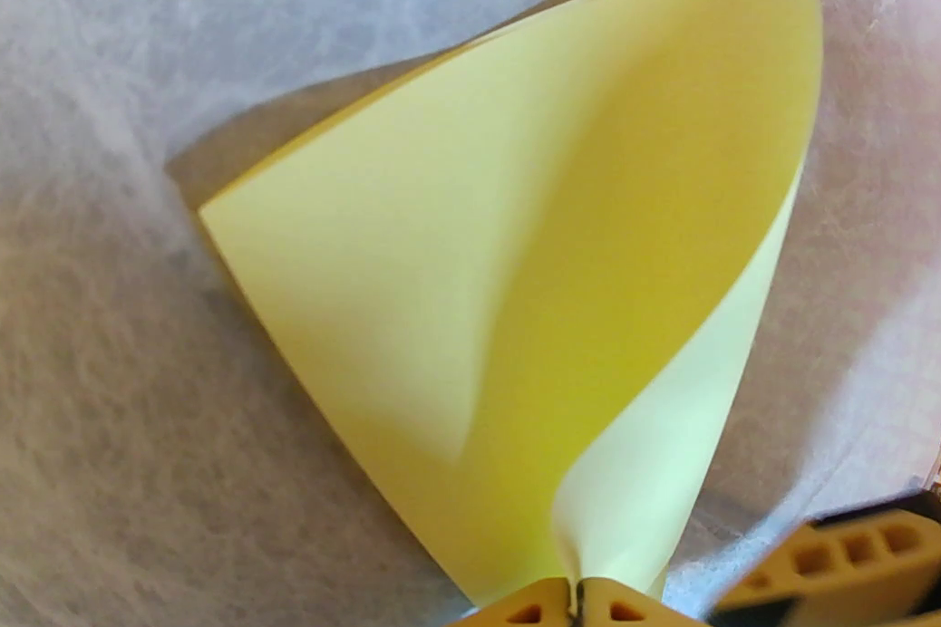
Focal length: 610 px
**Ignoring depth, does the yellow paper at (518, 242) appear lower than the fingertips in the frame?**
no

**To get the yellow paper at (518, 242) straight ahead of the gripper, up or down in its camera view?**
up

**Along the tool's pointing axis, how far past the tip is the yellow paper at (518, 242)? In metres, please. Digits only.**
0.016

